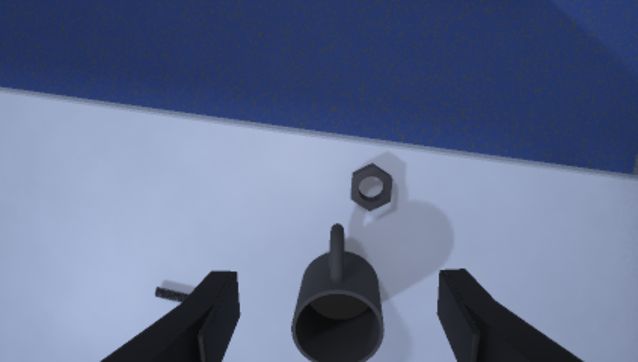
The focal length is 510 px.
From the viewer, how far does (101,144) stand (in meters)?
0.423

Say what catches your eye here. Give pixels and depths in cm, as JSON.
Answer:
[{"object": "bolt", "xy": [169, 294], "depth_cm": 43.6}, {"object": "nut", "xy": [371, 201], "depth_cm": 40.2}, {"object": "mug", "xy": [338, 317], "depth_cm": 43.8}]

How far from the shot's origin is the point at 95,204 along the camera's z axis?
436mm

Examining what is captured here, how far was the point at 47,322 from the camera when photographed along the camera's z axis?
46.8 cm

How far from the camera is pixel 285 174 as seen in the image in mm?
418

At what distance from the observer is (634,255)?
0.415 metres

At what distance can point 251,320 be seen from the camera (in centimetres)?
44.9
